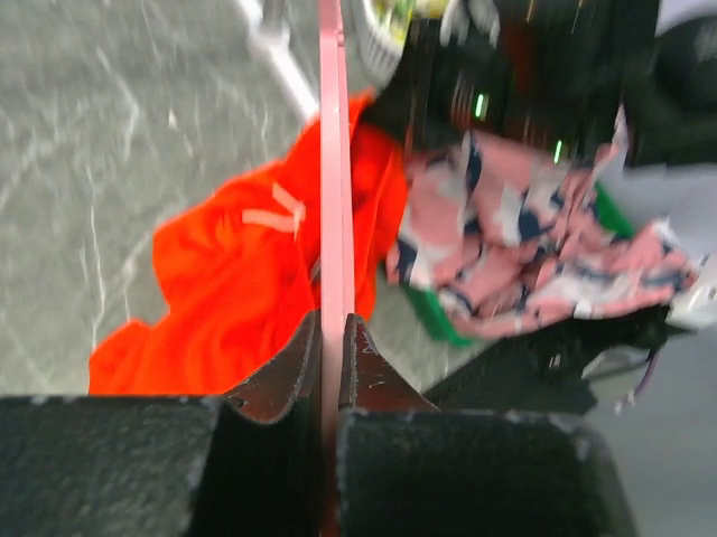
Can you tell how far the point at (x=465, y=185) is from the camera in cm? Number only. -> 43.6
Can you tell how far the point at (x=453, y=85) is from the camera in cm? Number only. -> 29.5
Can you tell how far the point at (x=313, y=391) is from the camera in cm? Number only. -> 8.4
